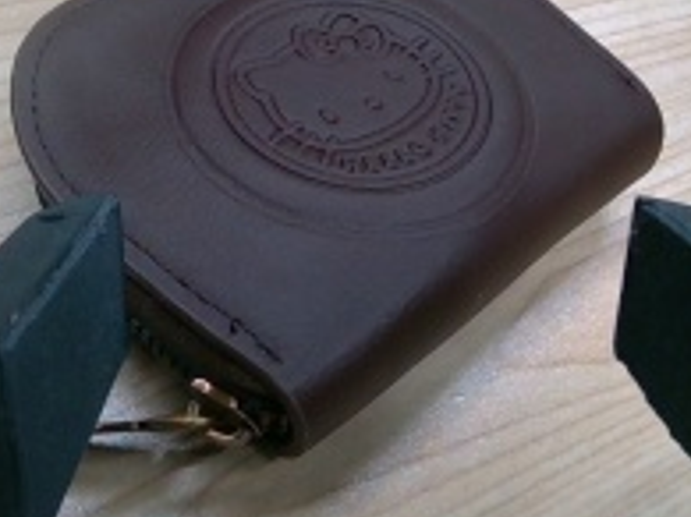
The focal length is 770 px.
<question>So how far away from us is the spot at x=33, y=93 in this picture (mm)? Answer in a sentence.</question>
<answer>From the viewpoint of this photo, the spot at x=33, y=93 is 118 millimeters away.</answer>
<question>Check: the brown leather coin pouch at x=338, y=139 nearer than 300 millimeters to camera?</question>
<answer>Yes</answer>
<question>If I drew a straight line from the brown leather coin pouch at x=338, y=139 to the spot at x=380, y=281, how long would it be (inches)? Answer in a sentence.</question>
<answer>A string stretched from the brown leather coin pouch at x=338, y=139 to the spot at x=380, y=281 would measure 1.1 inches.</answer>
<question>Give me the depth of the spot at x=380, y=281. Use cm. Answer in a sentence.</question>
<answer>Relative to the camera, the spot at x=380, y=281 sits at a depth of 11.6 centimeters.</answer>
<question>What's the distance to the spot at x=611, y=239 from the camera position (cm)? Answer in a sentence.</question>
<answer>The spot at x=611, y=239 lies at roughly 16.5 centimeters from the camera.</answer>
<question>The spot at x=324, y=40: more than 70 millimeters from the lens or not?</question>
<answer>Yes</answer>
